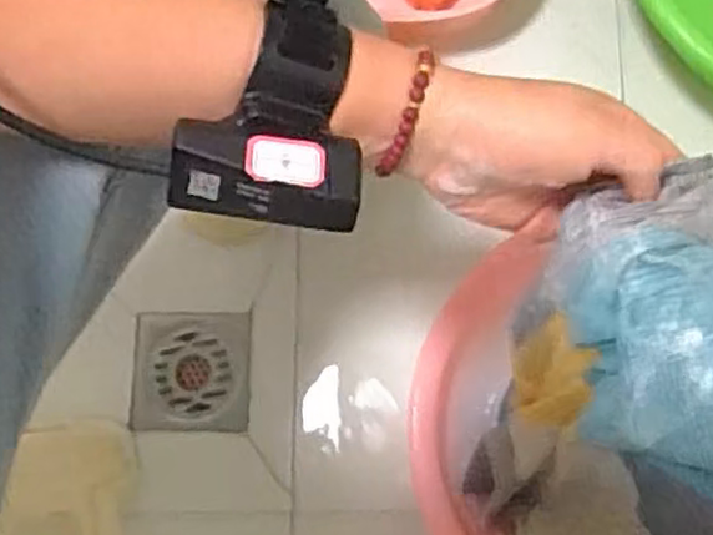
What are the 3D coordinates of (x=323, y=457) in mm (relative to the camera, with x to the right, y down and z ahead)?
(-27, 159, 771)

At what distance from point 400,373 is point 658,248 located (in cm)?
44.0

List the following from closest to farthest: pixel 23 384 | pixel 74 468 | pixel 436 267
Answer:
pixel 23 384
pixel 74 468
pixel 436 267

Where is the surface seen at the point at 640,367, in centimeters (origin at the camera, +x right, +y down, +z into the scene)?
(11.2, 3.9, 35.2)

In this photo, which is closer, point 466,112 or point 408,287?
point 466,112

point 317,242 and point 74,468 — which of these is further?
point 317,242

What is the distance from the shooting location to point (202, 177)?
323 millimetres

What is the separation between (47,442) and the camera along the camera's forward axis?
66.9 centimetres

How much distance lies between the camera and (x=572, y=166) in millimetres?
352

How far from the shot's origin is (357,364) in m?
0.783

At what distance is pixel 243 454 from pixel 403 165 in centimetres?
46.9

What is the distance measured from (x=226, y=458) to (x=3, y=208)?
1.460 ft

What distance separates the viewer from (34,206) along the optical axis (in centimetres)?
38.5

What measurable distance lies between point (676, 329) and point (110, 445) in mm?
530

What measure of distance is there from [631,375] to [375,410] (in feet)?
1.419

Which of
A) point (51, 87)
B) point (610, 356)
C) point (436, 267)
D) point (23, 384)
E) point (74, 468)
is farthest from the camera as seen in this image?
point (436, 267)

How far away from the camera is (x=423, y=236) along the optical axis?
78.9 cm

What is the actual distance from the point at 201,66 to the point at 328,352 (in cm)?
48.6

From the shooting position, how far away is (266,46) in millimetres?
339

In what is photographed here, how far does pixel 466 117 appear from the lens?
35.3cm

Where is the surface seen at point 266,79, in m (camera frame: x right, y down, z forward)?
(-0.034, -0.072, 0.340)

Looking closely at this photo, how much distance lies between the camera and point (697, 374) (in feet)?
1.109

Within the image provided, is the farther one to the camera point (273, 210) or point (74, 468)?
point (74, 468)
